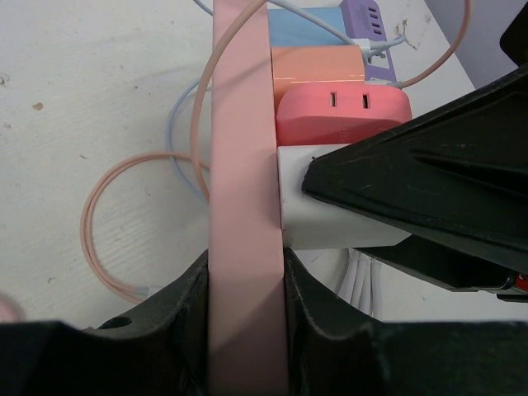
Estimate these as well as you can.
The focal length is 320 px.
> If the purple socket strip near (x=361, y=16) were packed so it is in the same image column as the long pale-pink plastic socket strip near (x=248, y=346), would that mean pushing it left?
yes
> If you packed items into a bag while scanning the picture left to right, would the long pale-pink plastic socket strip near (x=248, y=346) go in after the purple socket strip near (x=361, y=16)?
no
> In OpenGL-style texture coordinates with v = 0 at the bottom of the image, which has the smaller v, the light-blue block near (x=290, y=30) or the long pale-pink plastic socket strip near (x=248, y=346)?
the long pale-pink plastic socket strip
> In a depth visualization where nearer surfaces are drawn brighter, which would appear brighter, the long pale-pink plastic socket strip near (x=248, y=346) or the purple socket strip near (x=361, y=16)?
the long pale-pink plastic socket strip
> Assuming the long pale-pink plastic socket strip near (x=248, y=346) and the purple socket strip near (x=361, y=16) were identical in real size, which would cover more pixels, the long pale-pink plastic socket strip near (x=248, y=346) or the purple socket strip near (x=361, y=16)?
the long pale-pink plastic socket strip
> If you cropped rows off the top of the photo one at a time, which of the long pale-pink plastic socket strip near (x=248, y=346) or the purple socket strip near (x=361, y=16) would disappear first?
the purple socket strip
